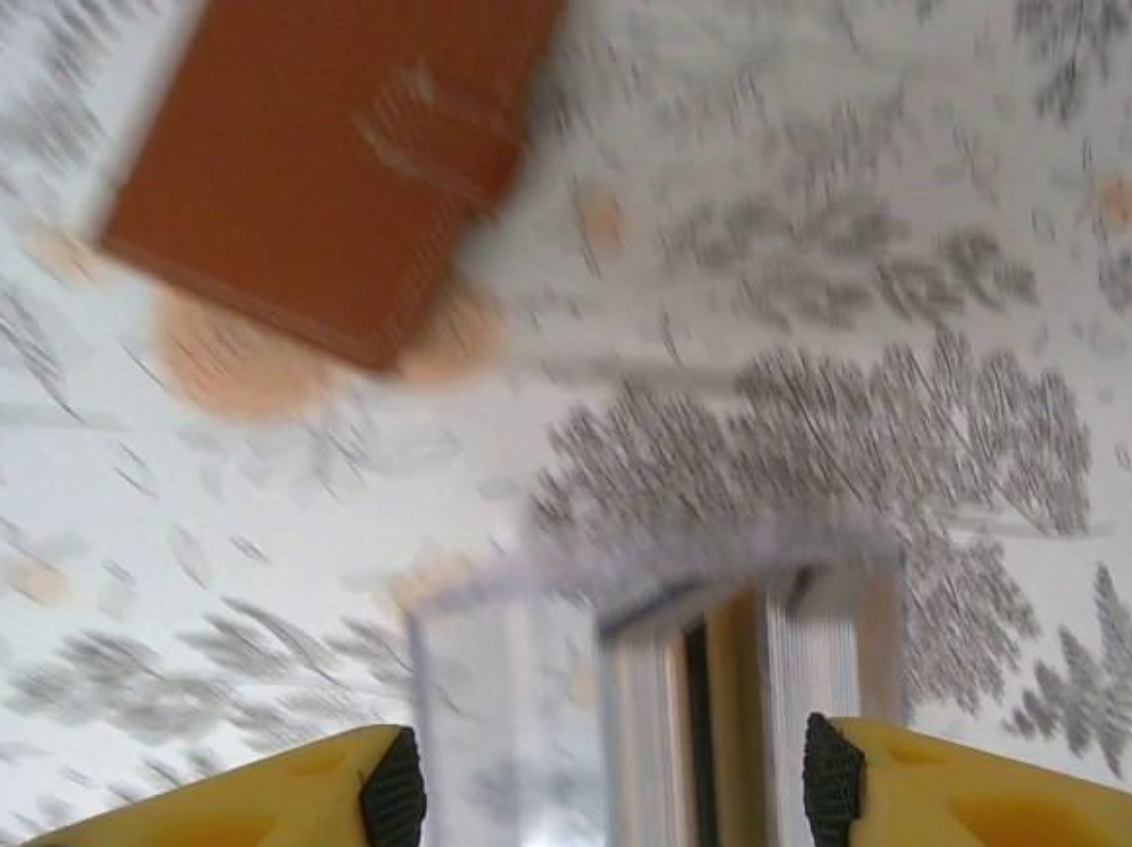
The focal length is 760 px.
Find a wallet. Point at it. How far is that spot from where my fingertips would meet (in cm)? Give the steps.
Where the fingertips would meet: pixel (615, 756), depth ≈ 9.3 cm
Wallet: pixel (320, 156), depth ≈ 16.2 cm
Forward = object depth - fingertip depth = 16.2 - 9.3 = 6.9 cm
Right of the fingertips ≈ -6.2 cm
Down from the fingertips ≈ -10.2 cm
Straight-line distance = √(forward² + right² + down²) = √(6.9² + (-6.2)² + (-10.2)²) = 13.8 cm
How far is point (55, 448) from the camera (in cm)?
17.8
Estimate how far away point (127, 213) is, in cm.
16.1
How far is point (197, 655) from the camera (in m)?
0.18
